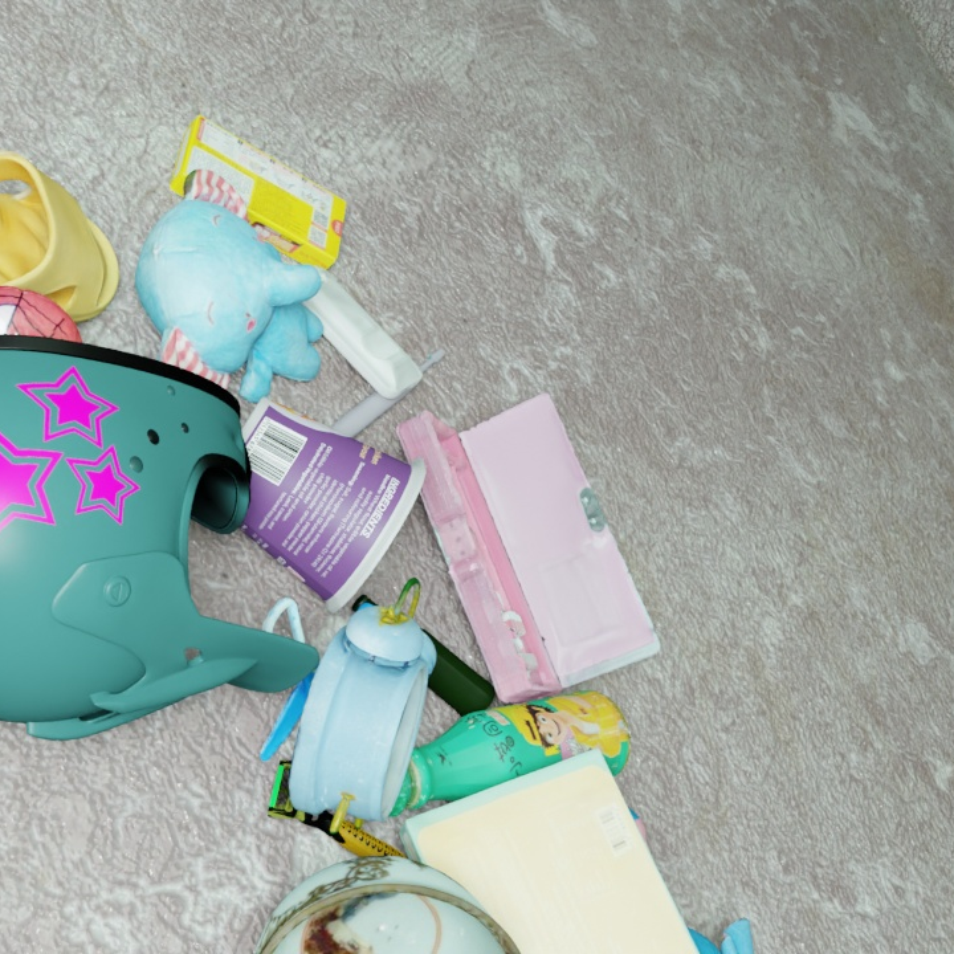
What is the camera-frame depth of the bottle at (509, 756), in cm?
85.6
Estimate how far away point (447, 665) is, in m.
0.872
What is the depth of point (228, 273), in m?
0.850
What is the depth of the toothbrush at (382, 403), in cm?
100.4
